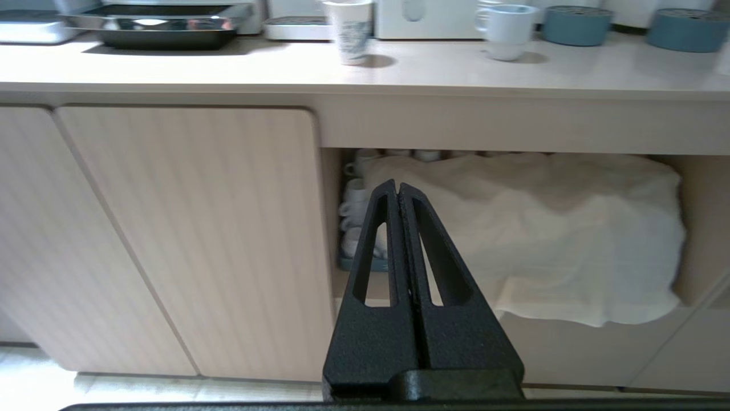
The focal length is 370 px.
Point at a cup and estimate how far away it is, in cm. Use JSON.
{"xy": [353, 39], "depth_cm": 56.8}
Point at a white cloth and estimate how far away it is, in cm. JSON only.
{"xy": [561, 220], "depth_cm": 79.3}
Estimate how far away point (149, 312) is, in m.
0.880
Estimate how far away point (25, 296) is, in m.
0.877
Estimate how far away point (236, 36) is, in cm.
74.6
